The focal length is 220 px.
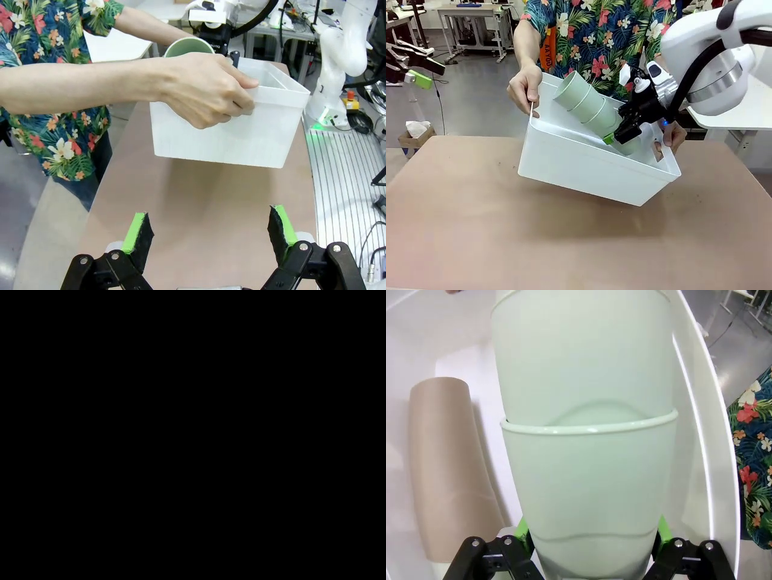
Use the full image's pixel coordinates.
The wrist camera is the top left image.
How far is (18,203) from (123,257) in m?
2.23

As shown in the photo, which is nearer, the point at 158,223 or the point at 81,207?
the point at 158,223

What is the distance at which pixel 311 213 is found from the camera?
503mm

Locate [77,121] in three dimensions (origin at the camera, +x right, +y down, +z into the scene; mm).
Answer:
(-346, -80, 586)

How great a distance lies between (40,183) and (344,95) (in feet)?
7.90

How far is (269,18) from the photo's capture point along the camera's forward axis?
5.815 ft

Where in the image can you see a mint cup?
[190,48]

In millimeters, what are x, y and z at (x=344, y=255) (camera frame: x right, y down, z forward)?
(66, 47, 72)

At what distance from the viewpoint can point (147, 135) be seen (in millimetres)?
698

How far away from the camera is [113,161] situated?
0.64 metres

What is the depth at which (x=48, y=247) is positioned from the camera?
130.4cm

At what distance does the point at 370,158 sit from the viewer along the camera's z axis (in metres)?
0.75

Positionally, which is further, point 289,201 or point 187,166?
point 187,166

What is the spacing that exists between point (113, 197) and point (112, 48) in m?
0.97

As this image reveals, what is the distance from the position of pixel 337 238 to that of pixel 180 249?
523mm

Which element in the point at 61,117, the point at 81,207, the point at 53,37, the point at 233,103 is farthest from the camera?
the point at 81,207

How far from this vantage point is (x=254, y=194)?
0.55m

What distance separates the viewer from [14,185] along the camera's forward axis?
1671 millimetres

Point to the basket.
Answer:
[241,130]
